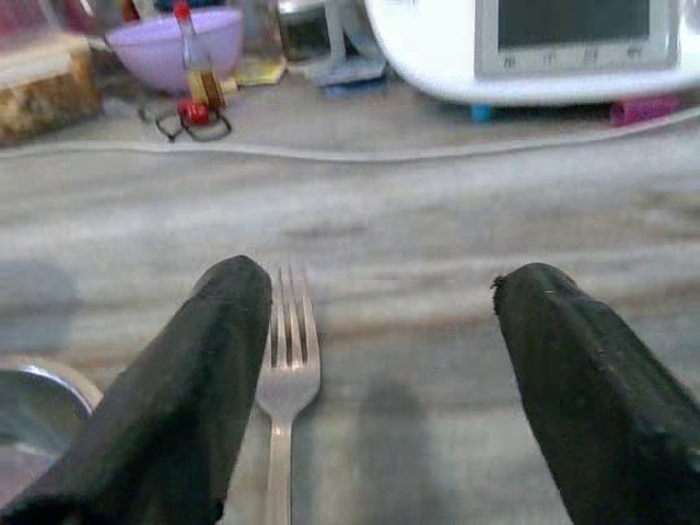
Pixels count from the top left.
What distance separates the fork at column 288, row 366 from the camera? Approximately 0.163 meters
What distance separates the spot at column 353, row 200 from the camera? Approximately 0.255 meters
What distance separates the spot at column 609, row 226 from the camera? Approximately 0.206 meters
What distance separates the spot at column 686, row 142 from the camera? Approximately 0.260 meters
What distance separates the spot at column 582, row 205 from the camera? Approximately 0.224 meters
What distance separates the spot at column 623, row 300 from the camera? Approximately 0.170 meters
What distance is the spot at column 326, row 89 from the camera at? Approximately 0.419 meters
